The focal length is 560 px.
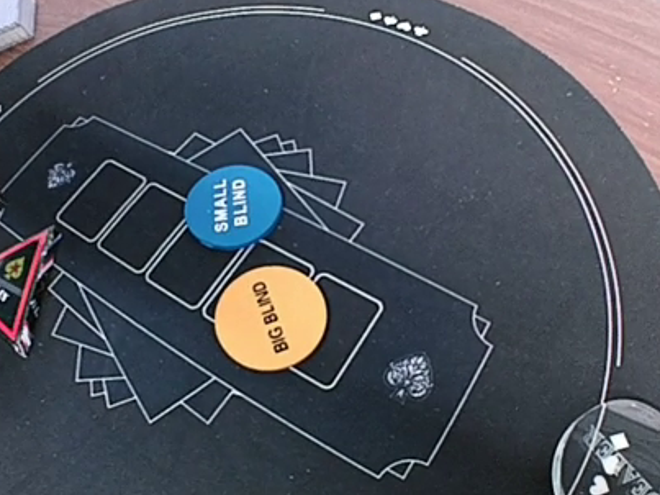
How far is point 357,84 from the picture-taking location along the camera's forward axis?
12.35 inches

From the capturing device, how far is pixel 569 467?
19.9cm

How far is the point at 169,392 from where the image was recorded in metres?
0.225

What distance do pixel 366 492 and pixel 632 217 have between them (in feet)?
0.627

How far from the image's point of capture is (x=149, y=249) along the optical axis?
0.861 feet

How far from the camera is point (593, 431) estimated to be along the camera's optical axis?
0.205m

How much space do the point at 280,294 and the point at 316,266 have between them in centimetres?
2.2

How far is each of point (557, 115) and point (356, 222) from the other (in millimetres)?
139

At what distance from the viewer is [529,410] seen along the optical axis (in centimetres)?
21.4

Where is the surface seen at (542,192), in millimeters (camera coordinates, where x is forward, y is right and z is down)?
(270, 109, -29)

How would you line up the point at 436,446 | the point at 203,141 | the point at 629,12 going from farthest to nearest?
the point at 629,12 → the point at 203,141 → the point at 436,446

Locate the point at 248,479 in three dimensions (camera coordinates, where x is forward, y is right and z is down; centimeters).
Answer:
(20.6, -3.2, 9.2)

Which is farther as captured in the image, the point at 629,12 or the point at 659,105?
the point at 629,12

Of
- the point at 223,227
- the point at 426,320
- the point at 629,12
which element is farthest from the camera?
the point at 629,12

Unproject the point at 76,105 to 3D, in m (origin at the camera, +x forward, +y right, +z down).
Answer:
(0.321, -0.161, -0.091)

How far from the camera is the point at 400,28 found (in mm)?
340

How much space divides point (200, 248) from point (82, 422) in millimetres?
98

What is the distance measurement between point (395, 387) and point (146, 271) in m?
0.128

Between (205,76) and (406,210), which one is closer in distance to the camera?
(406,210)

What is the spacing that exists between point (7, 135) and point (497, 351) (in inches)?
12.45

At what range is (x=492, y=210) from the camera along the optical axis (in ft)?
0.869

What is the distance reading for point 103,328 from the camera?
24.2 centimetres
